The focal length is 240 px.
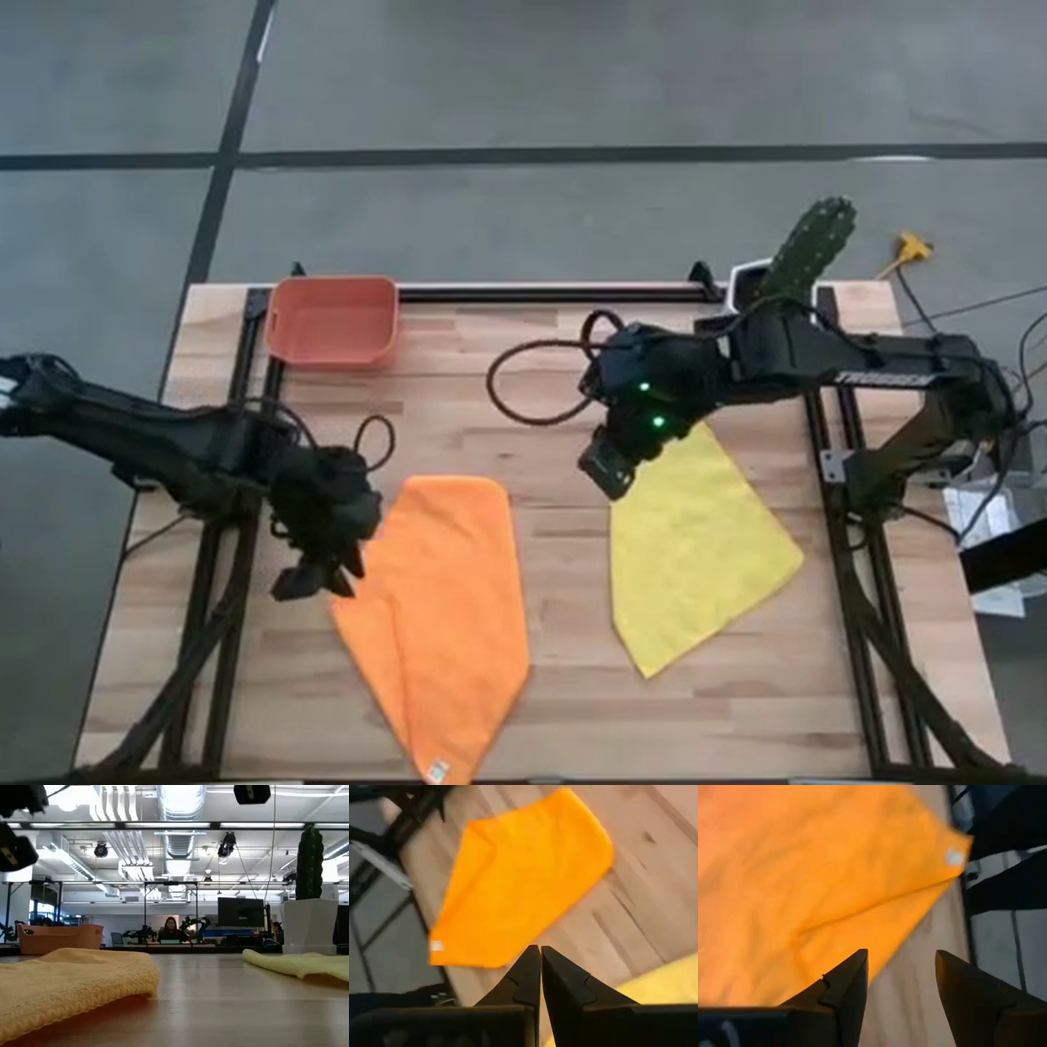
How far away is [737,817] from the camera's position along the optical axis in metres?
0.20

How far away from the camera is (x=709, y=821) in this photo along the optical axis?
189mm

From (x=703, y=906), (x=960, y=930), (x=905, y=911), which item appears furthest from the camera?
(x=960, y=930)

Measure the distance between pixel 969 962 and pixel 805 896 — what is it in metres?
0.25

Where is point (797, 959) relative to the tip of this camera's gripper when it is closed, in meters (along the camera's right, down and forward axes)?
(-0.081, 0.019, 0.104)

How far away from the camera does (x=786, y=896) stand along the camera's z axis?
21.4 cm

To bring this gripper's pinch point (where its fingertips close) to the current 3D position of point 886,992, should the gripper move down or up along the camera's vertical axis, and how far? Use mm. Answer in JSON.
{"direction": "down", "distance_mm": 65}

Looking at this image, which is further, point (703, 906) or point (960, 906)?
point (960, 906)

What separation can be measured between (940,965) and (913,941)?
0.19 m

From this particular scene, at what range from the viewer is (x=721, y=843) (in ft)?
0.63

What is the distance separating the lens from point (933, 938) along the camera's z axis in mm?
302

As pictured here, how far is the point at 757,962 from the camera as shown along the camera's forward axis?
19.8cm

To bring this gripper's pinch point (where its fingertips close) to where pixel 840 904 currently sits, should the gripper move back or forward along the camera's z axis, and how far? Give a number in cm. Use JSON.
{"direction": "forward", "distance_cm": 13.0}

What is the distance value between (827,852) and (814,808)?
4.5 cm

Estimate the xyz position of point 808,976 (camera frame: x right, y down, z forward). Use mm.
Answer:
(-58, 55, 216)

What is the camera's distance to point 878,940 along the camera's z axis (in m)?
0.25

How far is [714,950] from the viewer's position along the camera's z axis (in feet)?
0.60

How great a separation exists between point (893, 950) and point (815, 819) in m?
0.15

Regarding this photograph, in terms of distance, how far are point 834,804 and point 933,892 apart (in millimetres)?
152

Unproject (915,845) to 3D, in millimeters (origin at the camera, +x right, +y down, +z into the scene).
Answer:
(55, -90, 298)

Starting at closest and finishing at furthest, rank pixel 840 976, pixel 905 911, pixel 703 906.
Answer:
pixel 840 976 → pixel 703 906 → pixel 905 911

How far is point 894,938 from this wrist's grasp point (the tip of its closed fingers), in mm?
150

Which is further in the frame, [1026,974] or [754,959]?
[1026,974]

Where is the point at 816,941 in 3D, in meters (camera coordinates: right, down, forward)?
(-0.052, 0.024, 0.224)

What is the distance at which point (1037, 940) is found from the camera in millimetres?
1743

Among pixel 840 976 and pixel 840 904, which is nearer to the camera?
pixel 840 976

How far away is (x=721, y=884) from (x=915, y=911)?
0.636 feet
